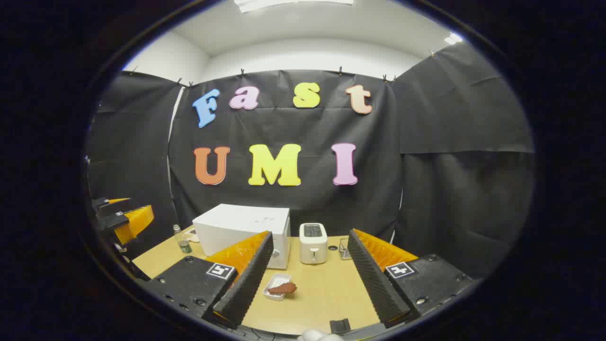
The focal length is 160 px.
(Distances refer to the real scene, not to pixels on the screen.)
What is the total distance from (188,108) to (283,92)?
0.91 m

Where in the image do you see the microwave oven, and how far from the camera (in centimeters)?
(244, 232), 52.3 centimeters

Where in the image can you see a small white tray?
[276, 287]

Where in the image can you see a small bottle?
[181, 240]

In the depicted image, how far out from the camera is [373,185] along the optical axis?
978 mm

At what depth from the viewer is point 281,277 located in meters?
0.48

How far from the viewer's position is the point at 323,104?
98.8 centimetres

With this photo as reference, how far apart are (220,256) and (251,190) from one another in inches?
38.60

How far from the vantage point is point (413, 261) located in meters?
0.06

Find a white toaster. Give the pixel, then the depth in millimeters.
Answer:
[313, 242], 596 millimeters

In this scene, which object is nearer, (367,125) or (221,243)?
(221,243)

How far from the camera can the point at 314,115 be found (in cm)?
99.2

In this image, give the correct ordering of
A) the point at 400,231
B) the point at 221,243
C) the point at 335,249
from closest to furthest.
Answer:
the point at 221,243 → the point at 335,249 → the point at 400,231

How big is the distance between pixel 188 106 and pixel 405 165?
189.5 centimetres

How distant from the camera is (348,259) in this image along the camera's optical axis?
24.86 inches

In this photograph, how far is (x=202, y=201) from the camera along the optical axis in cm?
100.1

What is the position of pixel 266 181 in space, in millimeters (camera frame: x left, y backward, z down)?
(260, -1016, 53)

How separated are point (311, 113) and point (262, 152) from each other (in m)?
0.47

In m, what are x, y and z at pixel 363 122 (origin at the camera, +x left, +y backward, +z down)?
(-0.431, -0.967, -0.426)

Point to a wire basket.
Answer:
(345,249)

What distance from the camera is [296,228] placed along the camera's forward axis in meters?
1.02

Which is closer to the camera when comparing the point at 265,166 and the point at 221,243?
the point at 221,243
